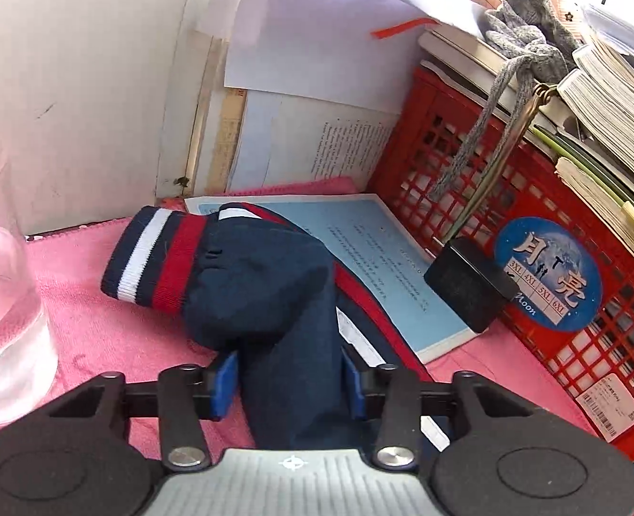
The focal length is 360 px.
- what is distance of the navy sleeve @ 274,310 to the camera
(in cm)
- 13.5 cm.
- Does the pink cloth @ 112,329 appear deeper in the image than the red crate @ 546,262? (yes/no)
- No.
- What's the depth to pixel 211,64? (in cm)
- 18.7 cm.
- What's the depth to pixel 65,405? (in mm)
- 68 mm.
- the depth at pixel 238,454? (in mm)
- 57 mm.
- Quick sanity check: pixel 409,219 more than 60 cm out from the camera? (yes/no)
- No.
